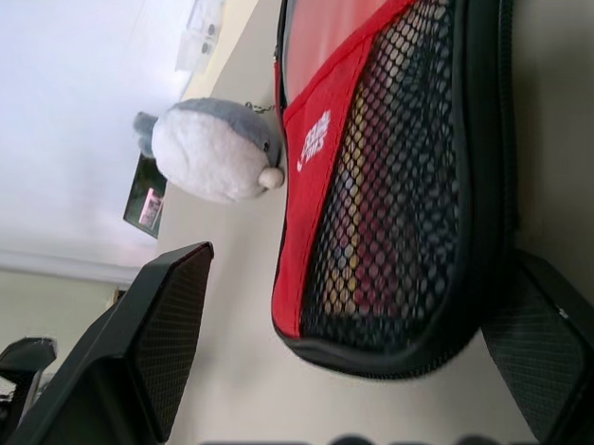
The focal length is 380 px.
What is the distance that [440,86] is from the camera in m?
0.087

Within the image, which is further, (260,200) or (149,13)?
(149,13)

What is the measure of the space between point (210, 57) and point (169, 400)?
0.600 m

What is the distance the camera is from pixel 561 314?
66mm

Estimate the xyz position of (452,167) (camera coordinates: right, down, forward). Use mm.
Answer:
(33, -12, 80)

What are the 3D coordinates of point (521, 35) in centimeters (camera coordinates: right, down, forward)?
(6.3, -5.3, 10.4)

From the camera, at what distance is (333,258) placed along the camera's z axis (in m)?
0.114

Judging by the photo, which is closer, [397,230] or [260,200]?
[397,230]

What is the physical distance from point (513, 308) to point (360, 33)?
101 mm

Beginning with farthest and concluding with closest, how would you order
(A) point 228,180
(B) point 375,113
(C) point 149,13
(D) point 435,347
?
(C) point 149,13
(A) point 228,180
(B) point 375,113
(D) point 435,347

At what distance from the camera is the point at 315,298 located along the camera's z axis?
0.118m

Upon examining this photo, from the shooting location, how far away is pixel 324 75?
0.155m

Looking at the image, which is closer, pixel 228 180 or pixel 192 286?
pixel 192 286

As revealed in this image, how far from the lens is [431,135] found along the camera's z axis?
87 mm

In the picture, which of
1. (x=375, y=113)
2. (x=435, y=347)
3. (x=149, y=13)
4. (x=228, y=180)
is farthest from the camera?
(x=149, y=13)

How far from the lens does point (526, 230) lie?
0.093 metres

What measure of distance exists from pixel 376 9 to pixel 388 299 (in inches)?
4.28

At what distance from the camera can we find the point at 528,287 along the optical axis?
0.073m

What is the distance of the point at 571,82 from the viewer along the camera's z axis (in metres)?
0.092

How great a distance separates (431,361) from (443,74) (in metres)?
0.065

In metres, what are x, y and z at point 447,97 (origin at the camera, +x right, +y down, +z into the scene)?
(0.034, -0.028, 0.084)

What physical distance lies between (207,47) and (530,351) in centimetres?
62.4

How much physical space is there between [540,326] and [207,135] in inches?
7.73
